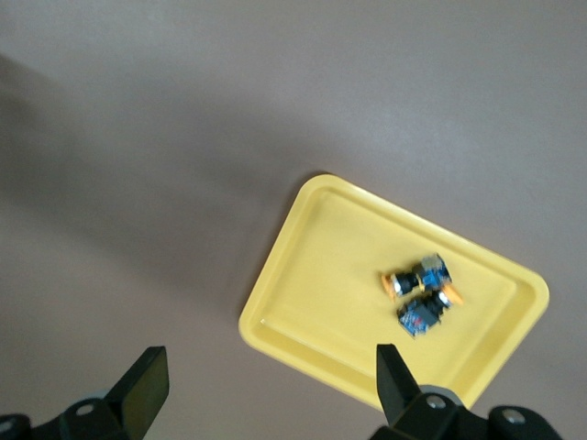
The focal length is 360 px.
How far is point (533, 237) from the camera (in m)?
0.437
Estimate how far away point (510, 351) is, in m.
0.452
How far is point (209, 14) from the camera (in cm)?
42.6
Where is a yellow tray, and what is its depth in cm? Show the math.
Position in the image: (318, 312)
Opposite edges: (271, 251), (503, 363)
Size in pixels = √((503 - 271)² + (363 - 251)²) = 258 px
Real size ≈ 33.5 cm
Depth = focal length · real size / size in pixels = 360 · 33.5 / 258 = 46.7 cm
